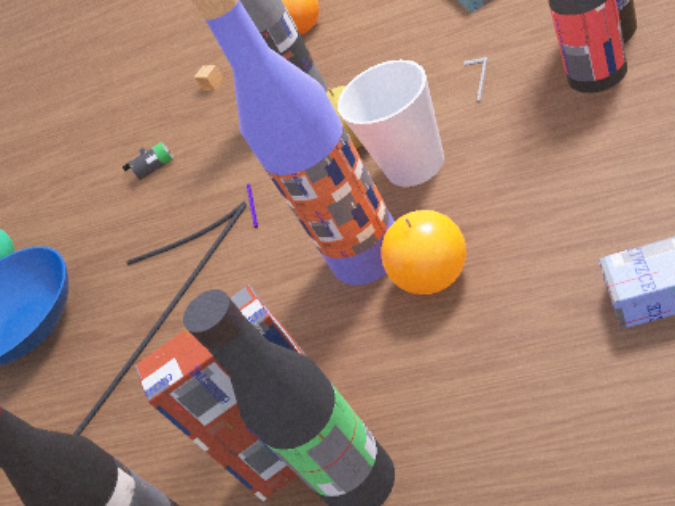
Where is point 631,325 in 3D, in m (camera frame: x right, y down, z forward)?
(0.227, 0.056, 0.594)

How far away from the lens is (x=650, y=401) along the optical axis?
0.550m

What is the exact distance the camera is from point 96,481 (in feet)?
1.765

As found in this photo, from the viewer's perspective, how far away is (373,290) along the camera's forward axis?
73.2 cm

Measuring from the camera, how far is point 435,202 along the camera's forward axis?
0.773m

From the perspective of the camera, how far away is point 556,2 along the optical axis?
72.2 centimetres

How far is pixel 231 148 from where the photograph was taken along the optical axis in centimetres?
98.3

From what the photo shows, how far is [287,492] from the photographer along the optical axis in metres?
0.628

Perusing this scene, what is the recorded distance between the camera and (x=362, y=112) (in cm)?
79.9

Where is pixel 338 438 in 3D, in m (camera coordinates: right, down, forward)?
(0.001, 0.125, 0.524)

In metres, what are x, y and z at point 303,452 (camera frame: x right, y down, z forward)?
(-0.022, 0.132, 0.515)

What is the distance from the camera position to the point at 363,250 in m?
0.710
